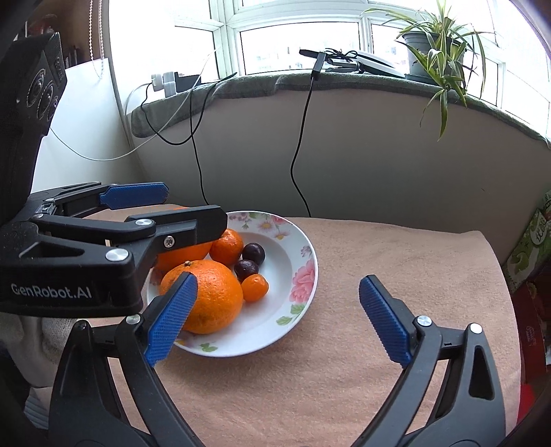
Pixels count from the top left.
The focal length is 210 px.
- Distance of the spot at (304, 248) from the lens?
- About 20.9 cm.
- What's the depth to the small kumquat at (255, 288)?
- About 18.7 cm.
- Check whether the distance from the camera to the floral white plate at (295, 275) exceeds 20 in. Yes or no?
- No.
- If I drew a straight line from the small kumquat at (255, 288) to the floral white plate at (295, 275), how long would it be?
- About 4.1 cm.
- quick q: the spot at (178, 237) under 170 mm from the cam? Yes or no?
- Yes.
